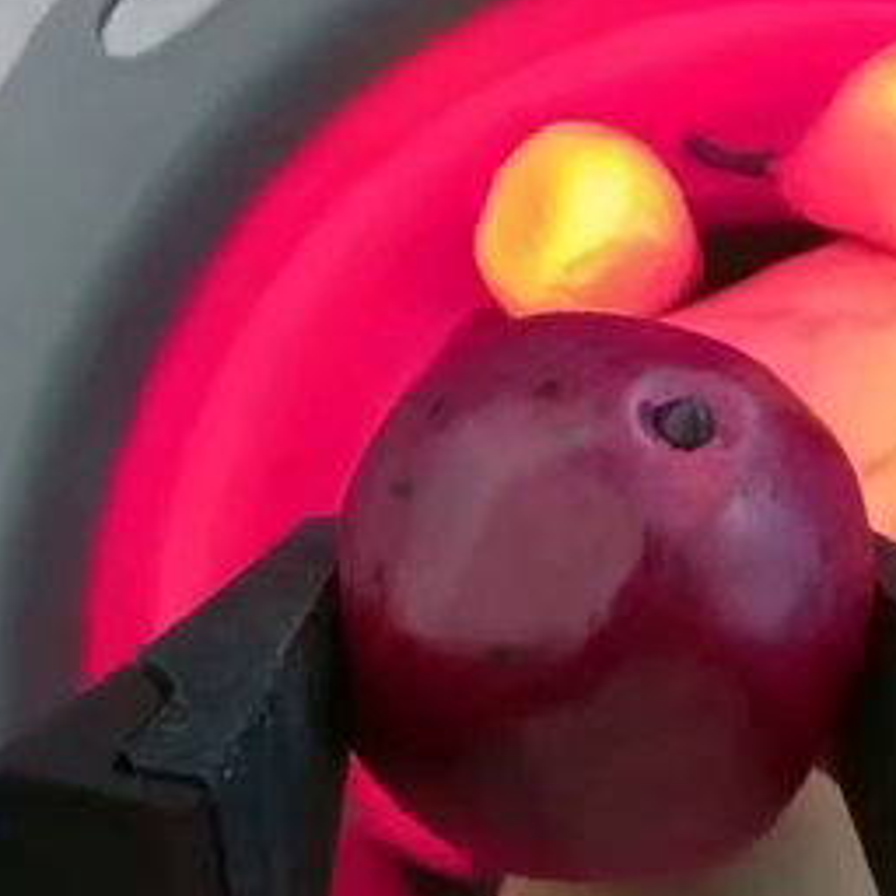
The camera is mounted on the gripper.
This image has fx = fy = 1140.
Question: To get the dark red fruit located at column 607, row 638 onto the red bowl located at column 229, row 386, is the required image direction down or up?
Answer: up

Question: To put the dark red fruit located at column 607, row 638 where the red bowl located at column 229, row 386 is, should it go right or left in the photo?
Answer: left

Question: With respect to the camera, is the dark red fruit located at column 607, row 638 moved farther or closer when it's brought to the red bowl located at column 229, row 386?
Answer: farther

Question: Check this for me: is the dark red fruit located at column 607, row 638 wider than 30 millimetres? Return a boolean.
Answer: true

